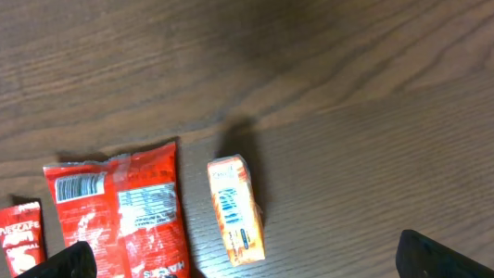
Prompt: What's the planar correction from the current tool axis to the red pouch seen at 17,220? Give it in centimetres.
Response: 19.3 centimetres to the left, then 8.9 centimetres down

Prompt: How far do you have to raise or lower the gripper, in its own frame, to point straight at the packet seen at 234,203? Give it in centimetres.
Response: 4.7 centimetres down

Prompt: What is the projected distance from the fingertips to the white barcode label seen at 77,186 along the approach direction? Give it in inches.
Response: About 5.1 inches

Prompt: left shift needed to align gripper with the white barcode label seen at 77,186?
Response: Yes

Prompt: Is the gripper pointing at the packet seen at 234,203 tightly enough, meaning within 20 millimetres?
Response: No

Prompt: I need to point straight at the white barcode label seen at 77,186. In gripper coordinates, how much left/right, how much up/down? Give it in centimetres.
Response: 12.7 centimetres to the left, then 5.1 centimetres down

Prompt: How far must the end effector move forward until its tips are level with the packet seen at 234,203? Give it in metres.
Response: About 0.103 metres

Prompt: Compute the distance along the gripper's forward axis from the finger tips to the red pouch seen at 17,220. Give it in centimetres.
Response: About 13.8 centimetres

